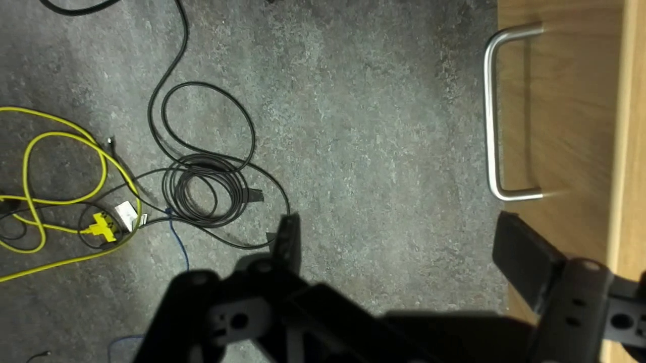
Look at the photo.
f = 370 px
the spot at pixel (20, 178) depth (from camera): 122.5 centimeters
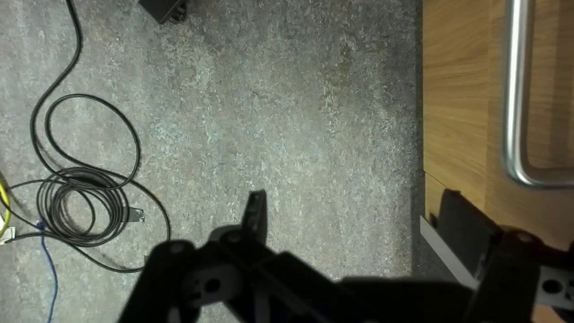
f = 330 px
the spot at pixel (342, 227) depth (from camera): 92.3 centimeters
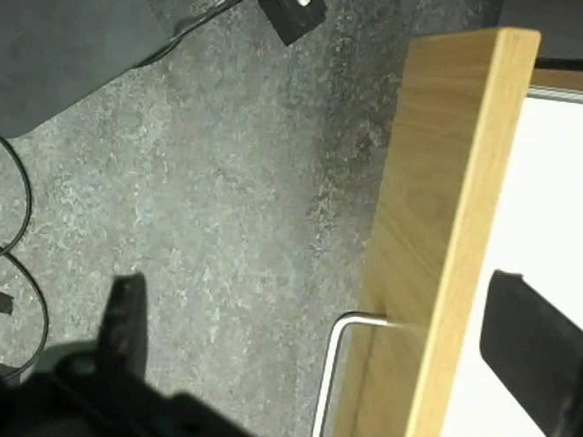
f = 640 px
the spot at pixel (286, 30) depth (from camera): 37.8 centimeters
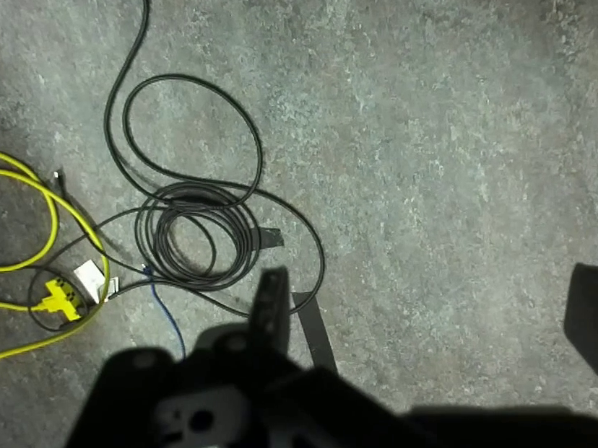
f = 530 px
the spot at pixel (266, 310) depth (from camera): 13.3 centimeters
